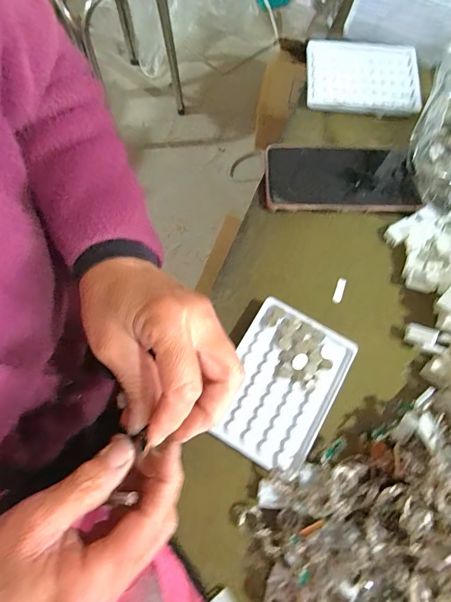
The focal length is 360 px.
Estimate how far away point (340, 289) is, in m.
0.362
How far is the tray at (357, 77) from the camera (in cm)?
43.7
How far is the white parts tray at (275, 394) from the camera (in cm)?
32.4
